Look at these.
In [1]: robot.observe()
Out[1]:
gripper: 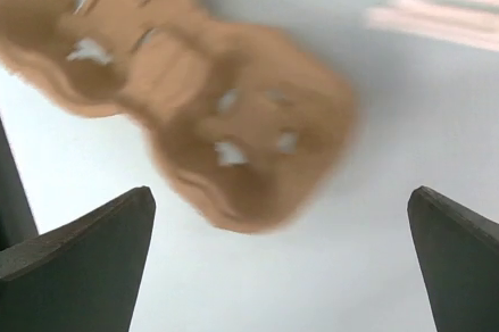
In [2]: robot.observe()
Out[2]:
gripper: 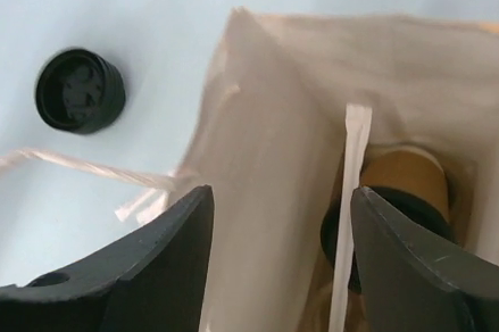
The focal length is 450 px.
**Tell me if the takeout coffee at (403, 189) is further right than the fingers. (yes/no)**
yes

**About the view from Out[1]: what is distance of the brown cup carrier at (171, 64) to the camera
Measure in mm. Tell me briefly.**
Estimated at 242 millimetres.

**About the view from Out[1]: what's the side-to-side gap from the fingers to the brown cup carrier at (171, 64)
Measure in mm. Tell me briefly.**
Best guess: 60 millimetres left.

